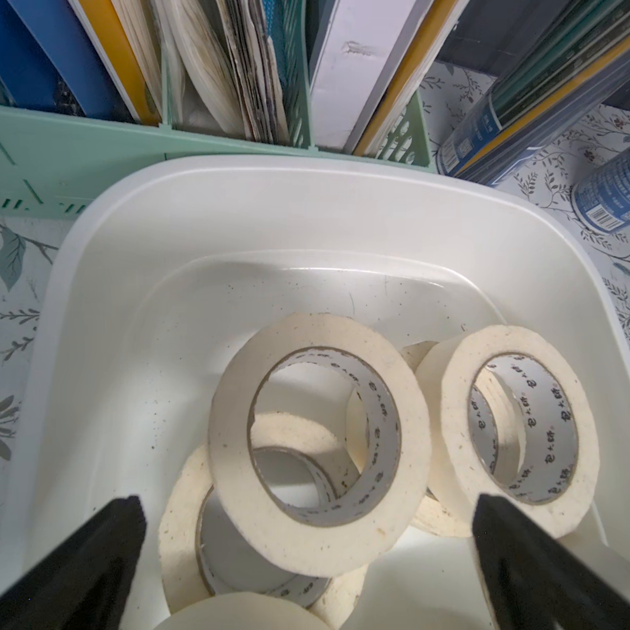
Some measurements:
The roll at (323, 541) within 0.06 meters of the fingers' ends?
No.
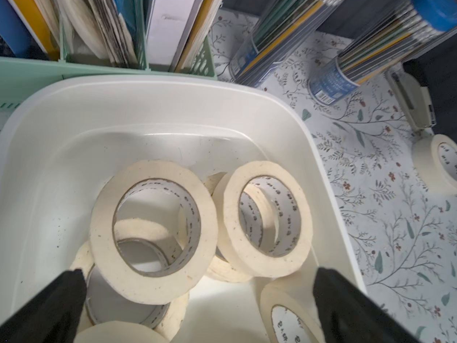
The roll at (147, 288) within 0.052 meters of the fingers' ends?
No.
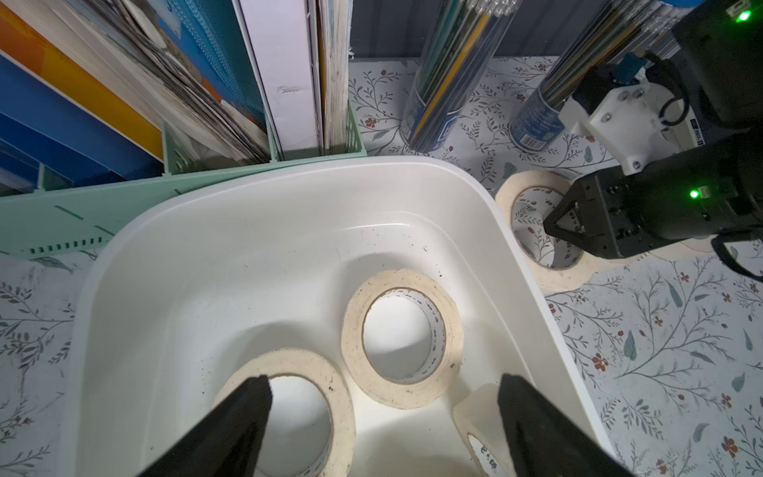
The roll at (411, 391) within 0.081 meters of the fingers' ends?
No.
